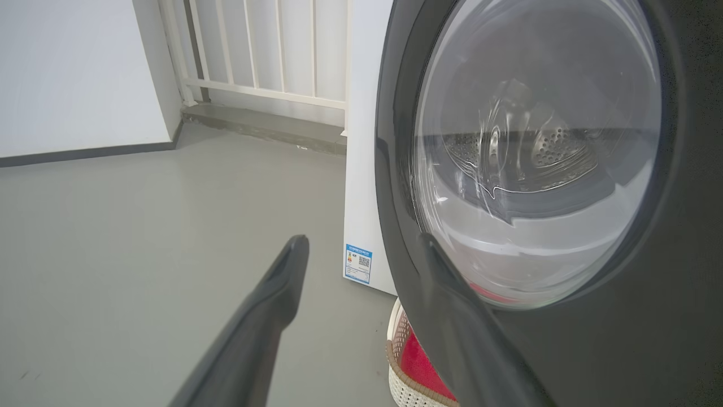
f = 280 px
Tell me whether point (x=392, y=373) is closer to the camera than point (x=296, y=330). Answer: Yes
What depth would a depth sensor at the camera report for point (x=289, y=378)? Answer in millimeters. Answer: 493 mm
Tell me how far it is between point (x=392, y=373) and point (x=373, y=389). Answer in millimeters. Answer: 95 mm
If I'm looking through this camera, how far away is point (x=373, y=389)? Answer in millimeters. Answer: 486 mm
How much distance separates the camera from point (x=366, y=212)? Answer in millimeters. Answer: 585 mm
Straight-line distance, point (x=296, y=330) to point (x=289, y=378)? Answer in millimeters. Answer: 93 mm
